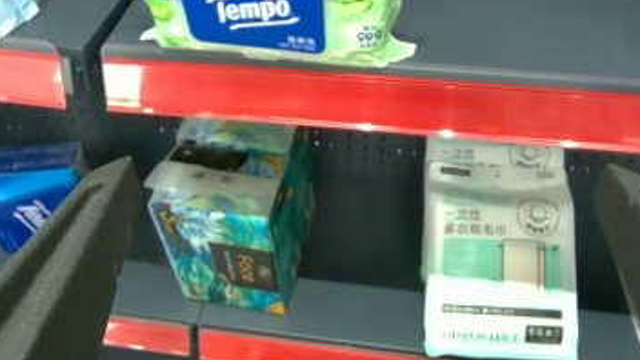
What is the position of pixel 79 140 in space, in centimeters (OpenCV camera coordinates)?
(-31.6, -5.0, 79.5)

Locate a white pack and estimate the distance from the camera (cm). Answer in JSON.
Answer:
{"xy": [500, 246], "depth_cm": 66.9}

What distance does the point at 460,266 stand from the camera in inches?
26.13

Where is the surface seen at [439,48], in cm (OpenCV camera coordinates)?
(8.4, -9.1, 42.2)

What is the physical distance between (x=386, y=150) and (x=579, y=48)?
1.189ft

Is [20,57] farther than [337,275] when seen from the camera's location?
No

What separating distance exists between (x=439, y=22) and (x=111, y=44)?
0.24 meters

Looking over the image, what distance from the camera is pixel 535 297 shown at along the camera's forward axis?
65.3cm

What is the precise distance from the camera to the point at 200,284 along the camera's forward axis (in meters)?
0.68

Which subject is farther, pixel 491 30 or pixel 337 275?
pixel 337 275

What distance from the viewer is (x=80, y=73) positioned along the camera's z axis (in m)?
0.43

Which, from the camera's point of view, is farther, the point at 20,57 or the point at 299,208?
the point at 299,208

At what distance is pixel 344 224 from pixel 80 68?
1.412 ft

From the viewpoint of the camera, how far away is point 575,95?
1.287ft

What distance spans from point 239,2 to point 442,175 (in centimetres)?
40.7

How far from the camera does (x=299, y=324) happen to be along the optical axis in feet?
2.25

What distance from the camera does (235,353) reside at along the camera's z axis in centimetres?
68.6

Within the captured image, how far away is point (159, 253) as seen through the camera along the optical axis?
2.499ft
